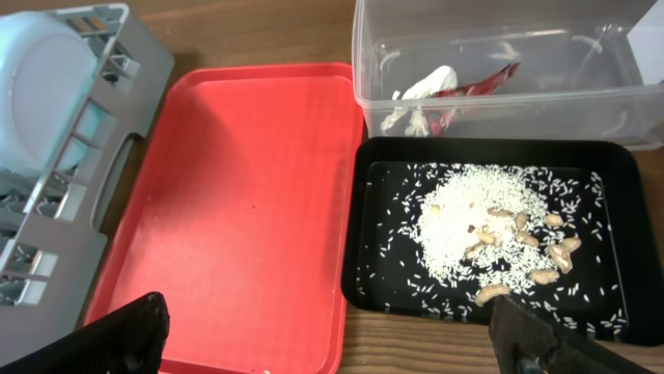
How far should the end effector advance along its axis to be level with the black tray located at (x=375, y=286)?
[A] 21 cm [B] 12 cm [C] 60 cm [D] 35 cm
A

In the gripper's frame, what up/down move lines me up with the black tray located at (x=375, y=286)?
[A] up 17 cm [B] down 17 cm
B

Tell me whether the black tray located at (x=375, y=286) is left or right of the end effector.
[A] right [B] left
A

